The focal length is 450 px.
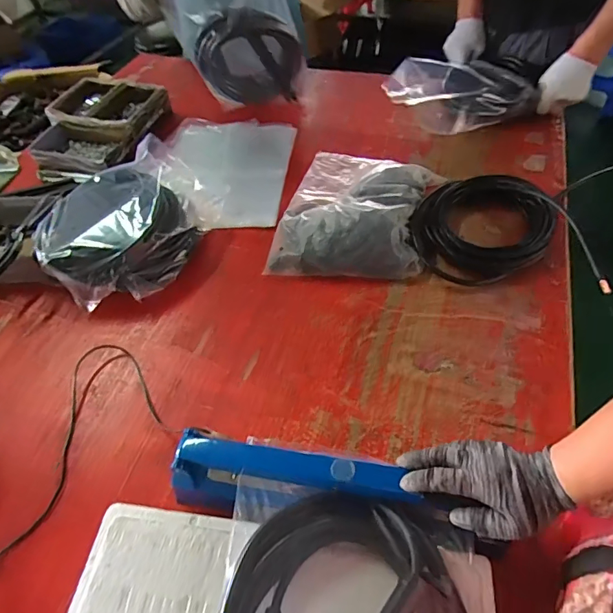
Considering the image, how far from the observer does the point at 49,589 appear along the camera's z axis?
0.515 metres

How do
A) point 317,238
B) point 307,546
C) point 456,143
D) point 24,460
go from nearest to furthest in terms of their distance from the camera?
point 307,546
point 24,460
point 317,238
point 456,143

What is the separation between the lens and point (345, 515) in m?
0.472

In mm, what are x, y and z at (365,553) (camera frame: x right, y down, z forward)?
(62, 258, 472)

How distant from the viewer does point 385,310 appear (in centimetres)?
74.2

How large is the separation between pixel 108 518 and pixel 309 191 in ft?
2.192

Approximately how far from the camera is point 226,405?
0.657 meters

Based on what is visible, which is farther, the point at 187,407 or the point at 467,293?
the point at 467,293

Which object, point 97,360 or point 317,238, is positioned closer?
point 97,360

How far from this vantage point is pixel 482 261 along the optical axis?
75.4cm

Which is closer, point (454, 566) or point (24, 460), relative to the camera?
point (454, 566)

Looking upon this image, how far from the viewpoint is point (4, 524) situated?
571 mm

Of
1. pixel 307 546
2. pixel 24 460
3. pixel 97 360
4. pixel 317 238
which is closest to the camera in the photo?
pixel 307 546

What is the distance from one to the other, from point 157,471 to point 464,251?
0.590 meters

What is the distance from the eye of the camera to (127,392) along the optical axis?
66.9cm

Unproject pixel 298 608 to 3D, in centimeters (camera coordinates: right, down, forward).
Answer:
(-0.8, 30.2, 45.1)

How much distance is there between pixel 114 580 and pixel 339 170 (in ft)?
2.632

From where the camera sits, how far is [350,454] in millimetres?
601

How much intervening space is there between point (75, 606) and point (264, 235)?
0.604m

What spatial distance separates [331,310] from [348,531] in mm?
368

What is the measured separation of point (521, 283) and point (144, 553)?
2.144 ft

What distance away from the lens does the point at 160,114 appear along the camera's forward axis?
1085 millimetres

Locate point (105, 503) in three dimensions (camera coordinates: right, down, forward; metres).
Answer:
(-0.251, 0.246, 0.564)
